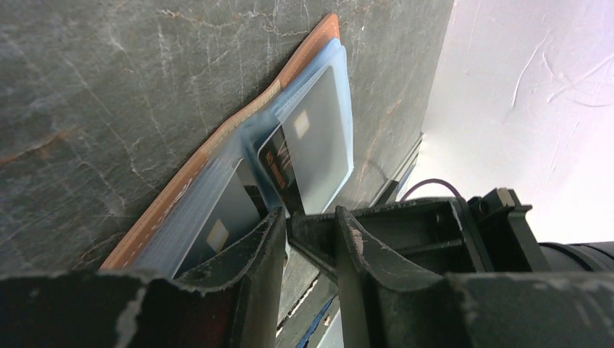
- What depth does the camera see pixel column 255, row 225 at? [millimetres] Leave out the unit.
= 129
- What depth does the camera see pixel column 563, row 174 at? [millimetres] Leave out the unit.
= 534
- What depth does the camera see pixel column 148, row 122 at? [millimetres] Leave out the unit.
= 85
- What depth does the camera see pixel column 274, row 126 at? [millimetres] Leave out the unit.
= 120
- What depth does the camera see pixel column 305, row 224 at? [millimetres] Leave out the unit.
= 151
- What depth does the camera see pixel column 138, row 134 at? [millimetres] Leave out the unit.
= 83
